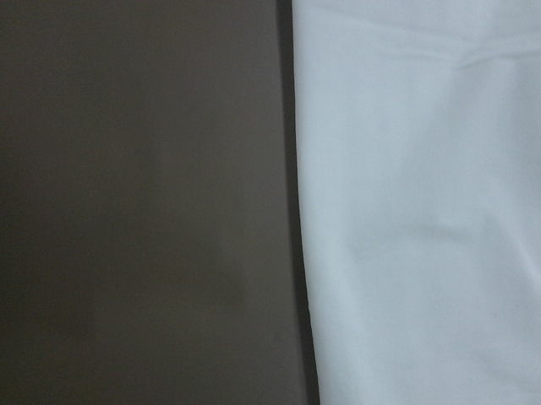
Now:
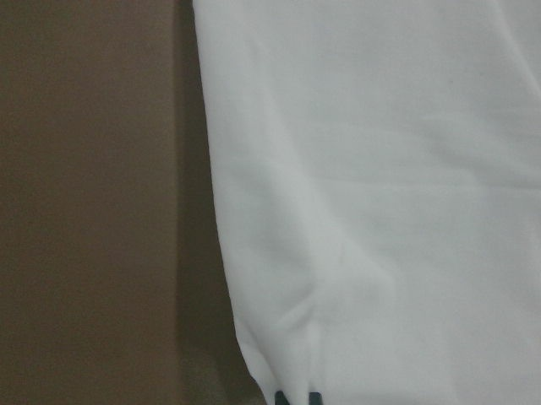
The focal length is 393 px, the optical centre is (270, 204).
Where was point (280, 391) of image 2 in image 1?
out of view
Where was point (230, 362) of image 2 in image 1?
out of view
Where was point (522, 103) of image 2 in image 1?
out of view
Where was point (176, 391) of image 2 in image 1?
out of view
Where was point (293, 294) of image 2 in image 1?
out of view
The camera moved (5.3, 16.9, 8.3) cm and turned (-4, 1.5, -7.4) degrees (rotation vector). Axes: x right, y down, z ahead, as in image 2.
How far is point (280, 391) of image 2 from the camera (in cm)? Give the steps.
In image 1: out of view, so can't triangulate
Depth ≈ 15.0 cm
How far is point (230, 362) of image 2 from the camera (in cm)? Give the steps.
In image 1: out of view, so can't triangulate
Depth ≈ 17.4 cm
